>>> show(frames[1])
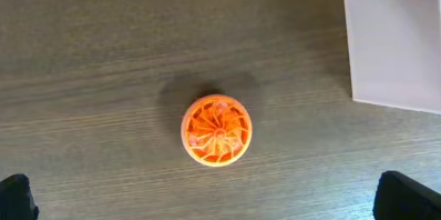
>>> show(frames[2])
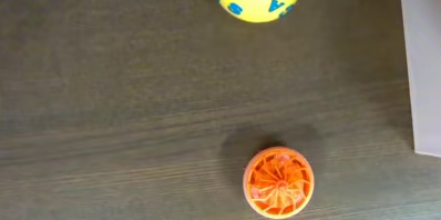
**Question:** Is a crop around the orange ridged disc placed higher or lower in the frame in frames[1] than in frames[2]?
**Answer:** higher

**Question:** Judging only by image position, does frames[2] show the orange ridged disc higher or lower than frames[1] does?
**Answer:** lower

